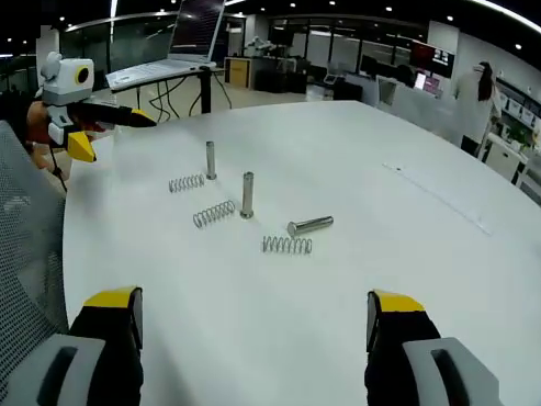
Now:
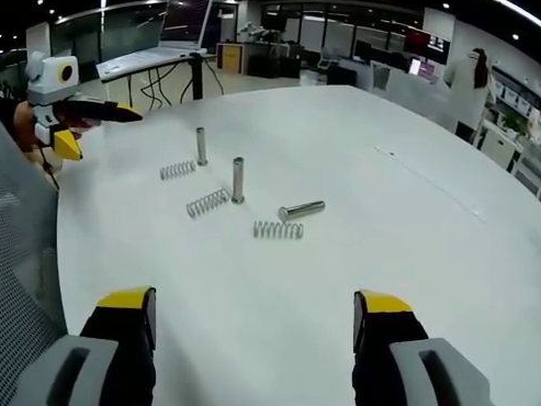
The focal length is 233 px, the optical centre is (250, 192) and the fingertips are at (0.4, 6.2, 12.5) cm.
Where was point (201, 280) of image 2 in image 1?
[208, 291]
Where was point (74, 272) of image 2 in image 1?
[80, 278]
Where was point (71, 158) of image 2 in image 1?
[85, 160]
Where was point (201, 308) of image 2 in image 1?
[207, 319]
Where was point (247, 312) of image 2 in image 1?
[255, 325]
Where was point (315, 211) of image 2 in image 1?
[323, 226]
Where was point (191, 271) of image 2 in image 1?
[198, 282]
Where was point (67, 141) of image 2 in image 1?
[81, 142]
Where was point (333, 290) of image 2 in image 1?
[341, 303]
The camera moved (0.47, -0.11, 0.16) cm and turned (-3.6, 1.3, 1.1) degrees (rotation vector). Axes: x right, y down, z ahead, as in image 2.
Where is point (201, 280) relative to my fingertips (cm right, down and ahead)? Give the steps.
Same point in image 1: (208, 291)
Lens distortion: small
Without the rotation = (208, 291) rotated by (3.6, -1.3, -1.1) degrees = (205, 275)
Disparity in y = 275 - 280 = -5 px, too small to triangulate
Depth by eye ≈ 19.9 cm
Right of the camera ≈ -4.5 cm
Down from the camera ≈ 8.0 cm
From the fingertips = (right, down, depth) - fingertips = (-4.5, 8.0, 19.9) - (0.4, 6.2, 12.5) = (-4.9, 1.8, 7.4) cm
Is that point where the fingertips would close? no
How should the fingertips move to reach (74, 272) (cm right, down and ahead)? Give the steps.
Same point in image 1: (80, 278)
Lens distortion: too large to triangulate
Depth by eye ≈ 18.3 cm
Right of the camera ≈ -18.7 cm
Down from the camera ≈ 8.5 cm
From the fingertips = (right, down, depth) - fingertips = (-18.7, 8.5, 18.3) - (0.4, 6.2, 12.5) = (-19.1, 2.3, 5.8) cm
Is that point where the fingertips would close? no
